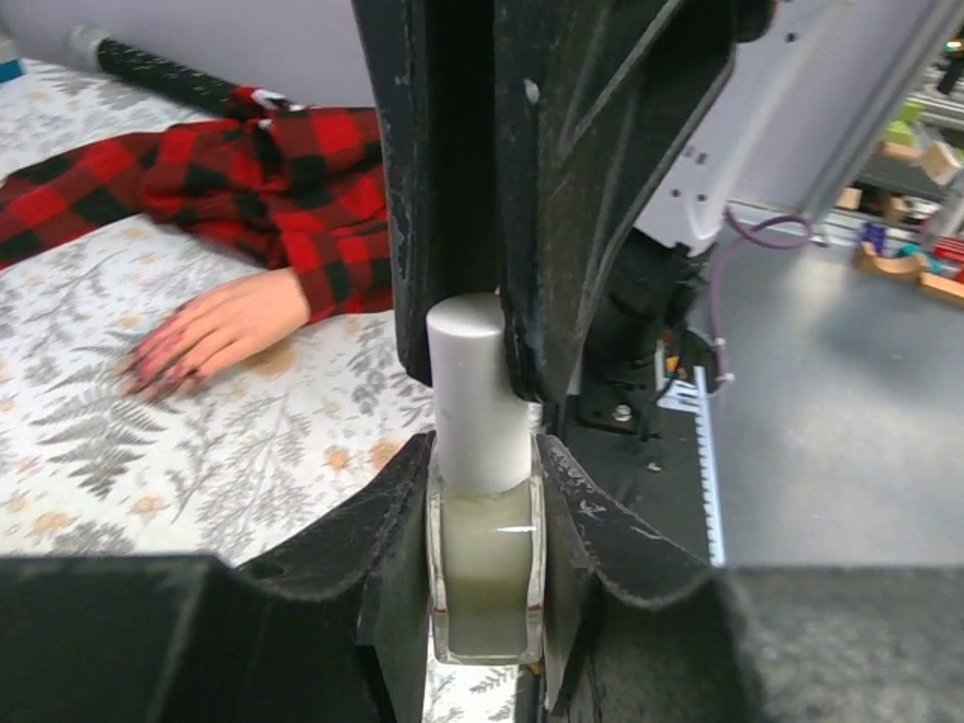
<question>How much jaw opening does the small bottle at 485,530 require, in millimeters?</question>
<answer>roughly 20mm</answer>
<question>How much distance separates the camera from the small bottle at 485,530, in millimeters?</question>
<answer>roughly 108mm</answer>
